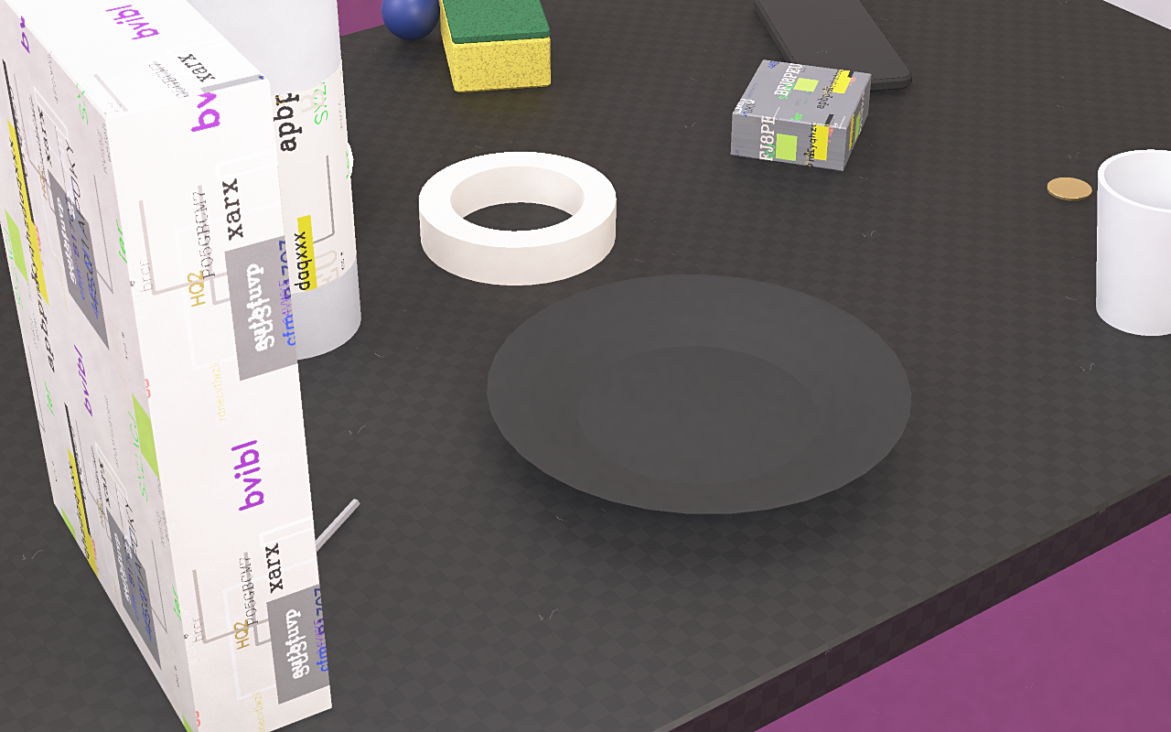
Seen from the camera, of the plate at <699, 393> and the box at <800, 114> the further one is the box.
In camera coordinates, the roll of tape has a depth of 106.3cm.
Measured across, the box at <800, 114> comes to 8.1cm.
